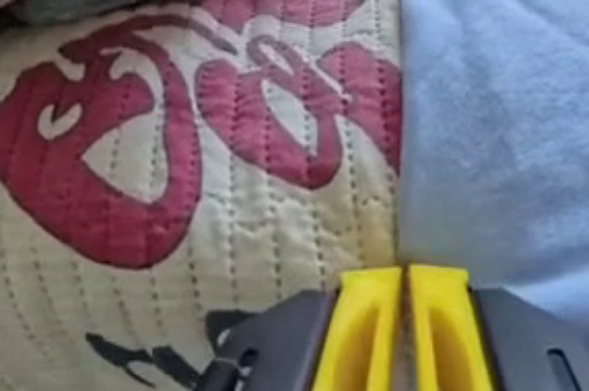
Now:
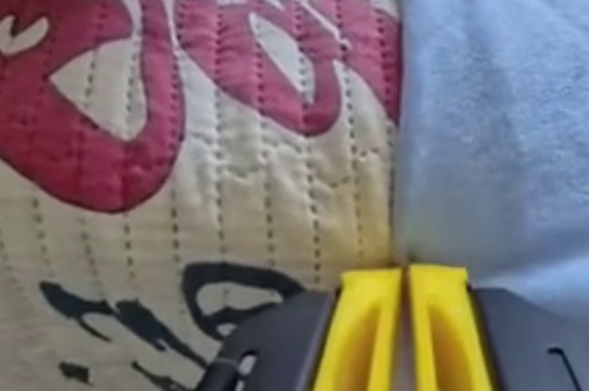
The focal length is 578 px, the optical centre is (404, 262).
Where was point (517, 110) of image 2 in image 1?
[516, 130]
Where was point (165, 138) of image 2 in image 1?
[183, 200]
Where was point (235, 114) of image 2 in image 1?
[246, 175]
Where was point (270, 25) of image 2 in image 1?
[280, 89]
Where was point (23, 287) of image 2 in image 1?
[73, 338]
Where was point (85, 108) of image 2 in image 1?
[110, 179]
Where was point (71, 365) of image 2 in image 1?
out of view
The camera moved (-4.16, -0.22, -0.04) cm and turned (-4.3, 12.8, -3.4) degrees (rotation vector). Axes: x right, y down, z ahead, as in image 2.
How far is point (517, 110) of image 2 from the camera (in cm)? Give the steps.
In image 1: (516, 130)
Lens distortion: small
Corrected for the turn = (516, 130) rotated by (4.3, -12.8, 3.4) degrees = (395, 90)
Disparity in x = 395 - 517 = -122 px
Pixels from centre = 395 - 404 = -9 px
Depth = (focal length * move right - pixels from centre * move ahead) / disparity = (578 * (-4.16) - (-9) * (-0.04)) / (-122) = (-2404.48 - 0.36) / (-122) = -2404.84 / (-122) = 19.7 cm
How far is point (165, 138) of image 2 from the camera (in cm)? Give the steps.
In image 1: (183, 200)
Lens distortion: too large to triangulate
Estimated depth: about 16.8 cm
